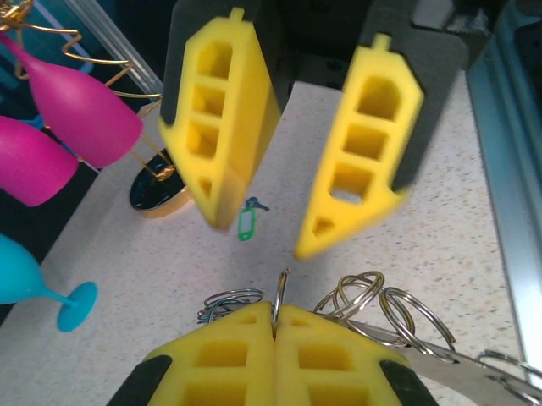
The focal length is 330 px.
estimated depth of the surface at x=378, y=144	3.6 inches
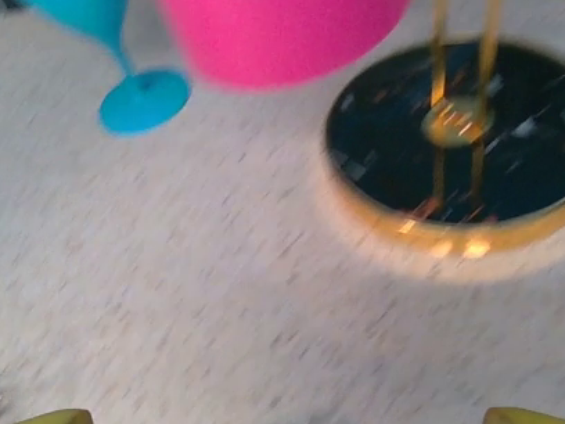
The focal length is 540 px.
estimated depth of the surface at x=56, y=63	19.3 inches
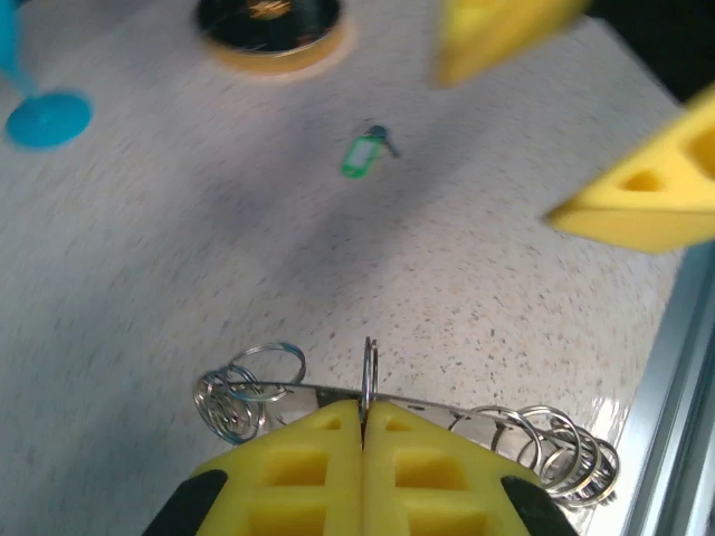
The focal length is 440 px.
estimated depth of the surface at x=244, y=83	16.6 inches
